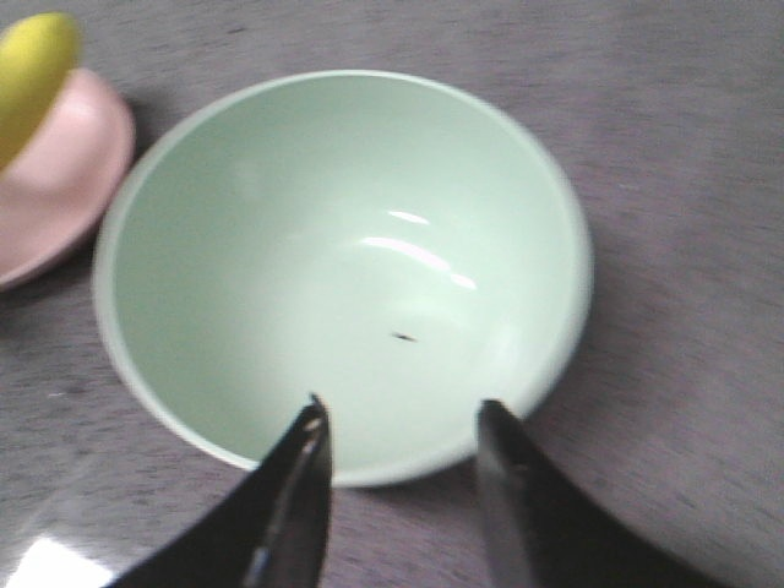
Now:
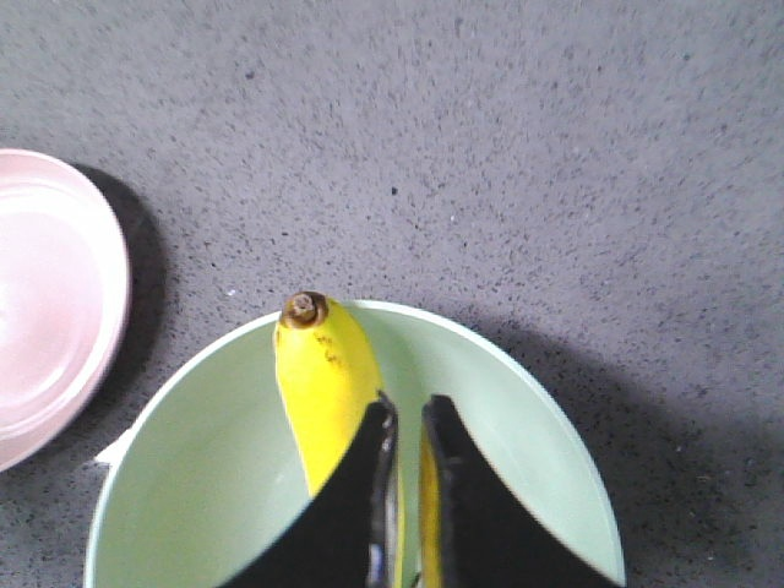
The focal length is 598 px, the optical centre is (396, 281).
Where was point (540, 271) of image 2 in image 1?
hidden
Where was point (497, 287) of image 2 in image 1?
hidden
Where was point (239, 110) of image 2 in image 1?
[221, 50]
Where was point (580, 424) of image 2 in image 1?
hidden
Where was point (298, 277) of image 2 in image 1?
hidden
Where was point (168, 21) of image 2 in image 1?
out of view
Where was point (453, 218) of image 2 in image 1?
hidden
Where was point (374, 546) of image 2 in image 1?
on the gripper
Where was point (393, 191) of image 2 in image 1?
hidden
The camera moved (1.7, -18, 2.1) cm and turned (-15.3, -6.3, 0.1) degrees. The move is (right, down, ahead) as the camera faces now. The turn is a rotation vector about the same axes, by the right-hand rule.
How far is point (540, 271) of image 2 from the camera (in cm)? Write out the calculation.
Same point in image 1: hidden, so can't triangulate
Depth by eye ≈ 32.7 cm
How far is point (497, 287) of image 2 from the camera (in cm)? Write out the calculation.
Same point in image 1: hidden, so can't triangulate
Depth by eye ≈ 32.8 cm
